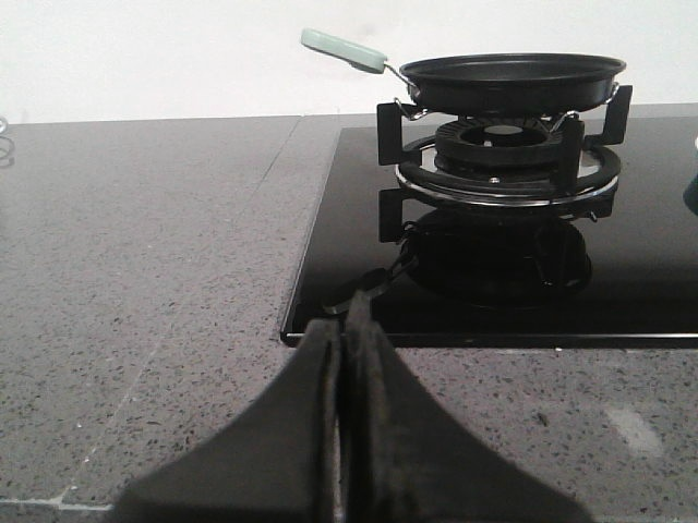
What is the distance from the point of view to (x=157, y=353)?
25.1 centimetres

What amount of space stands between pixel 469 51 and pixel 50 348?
582 millimetres

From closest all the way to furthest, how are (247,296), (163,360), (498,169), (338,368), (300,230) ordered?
1. (338,368)
2. (163,360)
3. (247,296)
4. (300,230)
5. (498,169)

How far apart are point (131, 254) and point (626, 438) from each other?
29.4 centimetres

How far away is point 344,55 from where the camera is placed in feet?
1.234

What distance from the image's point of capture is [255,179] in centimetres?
48.2

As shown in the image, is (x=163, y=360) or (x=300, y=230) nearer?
(x=163, y=360)

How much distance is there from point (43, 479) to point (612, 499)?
0.191 m

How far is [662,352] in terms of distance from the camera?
23.5 centimetres

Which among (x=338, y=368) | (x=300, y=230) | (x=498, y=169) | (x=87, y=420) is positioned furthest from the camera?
(x=498, y=169)

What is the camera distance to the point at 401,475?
6.2 cm

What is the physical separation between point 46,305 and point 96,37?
20.07 inches

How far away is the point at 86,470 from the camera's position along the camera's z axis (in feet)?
0.625

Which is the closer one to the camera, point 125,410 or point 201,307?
point 125,410

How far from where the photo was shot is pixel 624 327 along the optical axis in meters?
0.247

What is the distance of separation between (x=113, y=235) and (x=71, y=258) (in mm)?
37

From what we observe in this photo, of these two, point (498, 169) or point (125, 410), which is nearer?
point (125, 410)

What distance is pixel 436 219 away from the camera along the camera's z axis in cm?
36.7

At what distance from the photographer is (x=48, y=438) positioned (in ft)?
0.673

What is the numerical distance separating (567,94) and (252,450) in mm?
343

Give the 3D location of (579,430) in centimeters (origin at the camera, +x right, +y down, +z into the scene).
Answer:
(8.4, 7.1, 19.7)

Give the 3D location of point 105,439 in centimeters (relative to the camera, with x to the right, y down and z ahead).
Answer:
(-9.2, 7.6, 20.3)

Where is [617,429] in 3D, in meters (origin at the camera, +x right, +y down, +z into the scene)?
(0.098, 0.070, 0.197)
